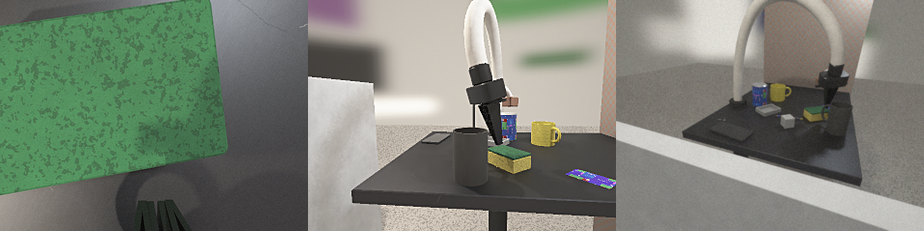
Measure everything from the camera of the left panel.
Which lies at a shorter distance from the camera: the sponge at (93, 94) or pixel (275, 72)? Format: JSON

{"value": "sponge at (93, 94)"}

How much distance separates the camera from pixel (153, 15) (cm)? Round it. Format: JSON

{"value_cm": 11}

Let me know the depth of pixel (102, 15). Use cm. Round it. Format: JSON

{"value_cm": 11}

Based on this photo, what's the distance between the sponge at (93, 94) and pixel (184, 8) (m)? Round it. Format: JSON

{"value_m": 0.05}

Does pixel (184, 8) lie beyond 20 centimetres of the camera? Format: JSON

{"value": false}

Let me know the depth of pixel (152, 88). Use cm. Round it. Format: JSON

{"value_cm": 11}

